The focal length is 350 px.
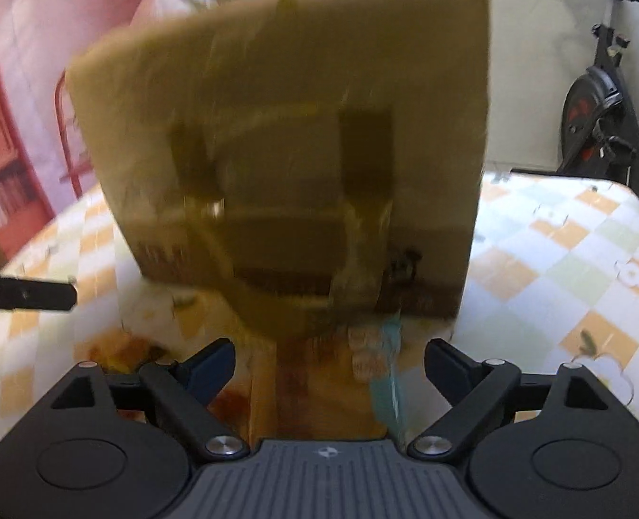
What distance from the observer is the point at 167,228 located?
254mm

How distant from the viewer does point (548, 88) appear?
1135 millimetres

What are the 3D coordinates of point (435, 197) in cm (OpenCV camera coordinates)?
(6.1, -3.3, 18.0)

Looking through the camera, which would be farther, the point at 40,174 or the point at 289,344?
the point at 40,174

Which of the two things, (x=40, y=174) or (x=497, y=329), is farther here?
(x=40, y=174)

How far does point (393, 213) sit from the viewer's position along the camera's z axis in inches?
7.58

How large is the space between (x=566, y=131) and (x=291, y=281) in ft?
4.58

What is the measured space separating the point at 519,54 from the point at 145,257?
1510mm

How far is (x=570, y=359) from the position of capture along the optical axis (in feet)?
0.62

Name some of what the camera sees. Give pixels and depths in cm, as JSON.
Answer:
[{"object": "yellowish snack packet", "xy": [321, 392], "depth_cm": 16.4}, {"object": "exercise bike", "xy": [602, 103], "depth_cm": 75.7}]

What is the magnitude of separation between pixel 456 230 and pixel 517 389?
0.414 ft

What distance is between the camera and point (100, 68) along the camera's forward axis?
17.4 cm

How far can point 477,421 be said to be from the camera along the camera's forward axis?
0.204 feet

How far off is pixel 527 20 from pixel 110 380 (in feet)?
5.27

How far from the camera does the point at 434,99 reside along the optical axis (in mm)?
147

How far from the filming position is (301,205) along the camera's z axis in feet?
0.67

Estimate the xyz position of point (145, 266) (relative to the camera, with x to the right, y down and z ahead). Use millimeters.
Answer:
(-162, 7, 302)

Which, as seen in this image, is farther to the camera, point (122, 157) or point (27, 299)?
point (122, 157)
